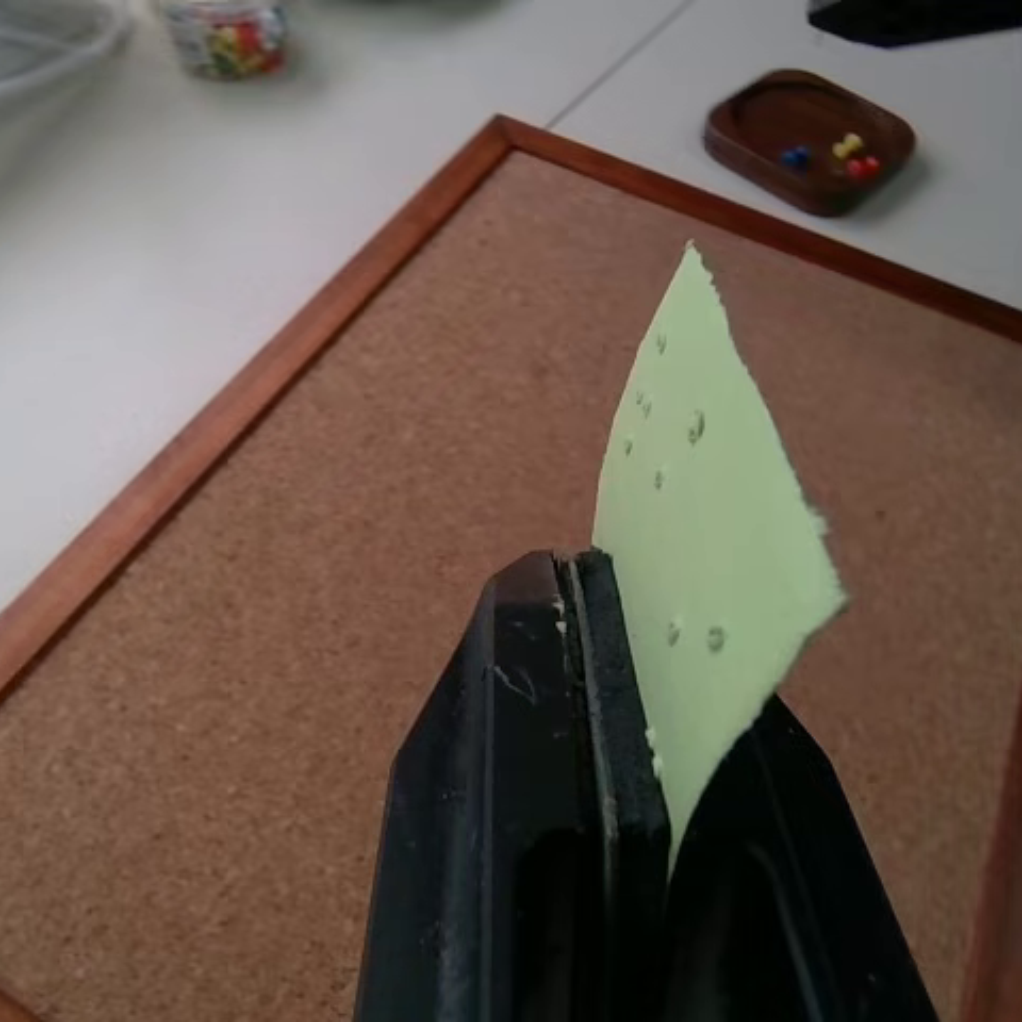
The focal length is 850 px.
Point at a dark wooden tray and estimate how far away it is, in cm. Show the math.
Location: (782, 111)
Edges: (726, 100), (886, 180)
Apparent size = √((886 − 726)² + (180 − 100)²) = 179 px
Actual size ≈ 7.9 cm
Distance = focal length × actual size / apparent size = 850 × 7.9 / 179 = 37.5 cm
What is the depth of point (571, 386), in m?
0.306
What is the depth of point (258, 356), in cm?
30.4
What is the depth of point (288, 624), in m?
0.248
